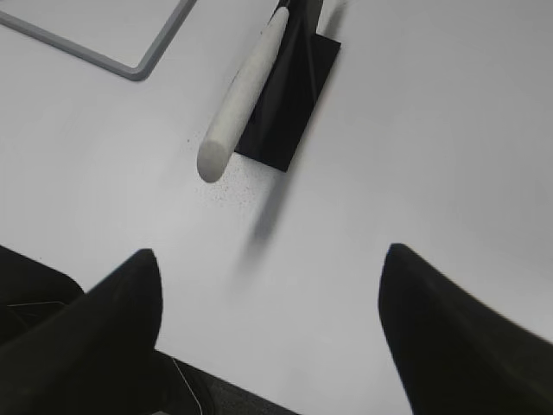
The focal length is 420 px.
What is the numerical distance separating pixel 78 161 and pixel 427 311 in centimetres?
37.0

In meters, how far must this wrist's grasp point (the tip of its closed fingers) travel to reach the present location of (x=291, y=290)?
0.257

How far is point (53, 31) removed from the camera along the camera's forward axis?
0.420 metres

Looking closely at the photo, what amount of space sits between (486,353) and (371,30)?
0.436 metres

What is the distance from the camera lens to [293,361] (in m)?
0.354

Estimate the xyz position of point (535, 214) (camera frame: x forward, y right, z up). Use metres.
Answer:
(0.407, 0.244, -0.022)

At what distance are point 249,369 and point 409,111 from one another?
28.6cm

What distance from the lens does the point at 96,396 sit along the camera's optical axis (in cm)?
7.9

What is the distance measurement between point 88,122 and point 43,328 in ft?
1.180

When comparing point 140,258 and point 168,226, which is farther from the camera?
point 168,226

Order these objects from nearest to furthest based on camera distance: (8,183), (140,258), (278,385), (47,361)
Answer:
(47,361) < (140,258) < (278,385) < (8,183)

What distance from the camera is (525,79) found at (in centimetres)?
44.9

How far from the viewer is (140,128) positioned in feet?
1.321

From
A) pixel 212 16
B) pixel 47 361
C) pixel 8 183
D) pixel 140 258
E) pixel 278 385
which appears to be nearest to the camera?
pixel 47 361

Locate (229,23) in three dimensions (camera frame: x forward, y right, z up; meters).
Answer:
(0.443, -0.051, 0.174)

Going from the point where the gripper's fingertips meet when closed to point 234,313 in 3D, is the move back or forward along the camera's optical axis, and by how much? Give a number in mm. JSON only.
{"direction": "forward", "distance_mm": 240}

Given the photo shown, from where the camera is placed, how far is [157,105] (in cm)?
41.1

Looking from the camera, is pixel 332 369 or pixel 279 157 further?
pixel 279 157

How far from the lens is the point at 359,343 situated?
362mm

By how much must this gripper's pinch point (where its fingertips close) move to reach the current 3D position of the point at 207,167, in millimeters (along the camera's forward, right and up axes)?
(124, -40, 40)

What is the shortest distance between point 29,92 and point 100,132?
0.261ft

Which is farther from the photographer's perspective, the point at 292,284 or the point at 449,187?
the point at 449,187

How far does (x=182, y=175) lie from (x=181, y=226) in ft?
0.155

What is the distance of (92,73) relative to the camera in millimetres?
415

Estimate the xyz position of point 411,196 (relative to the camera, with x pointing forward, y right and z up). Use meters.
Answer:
(0.403, 0.126, -0.005)

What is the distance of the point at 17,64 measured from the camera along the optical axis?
0.411 meters

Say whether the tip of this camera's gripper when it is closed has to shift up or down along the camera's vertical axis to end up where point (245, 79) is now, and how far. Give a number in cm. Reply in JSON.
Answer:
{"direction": "up", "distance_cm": 9.4}
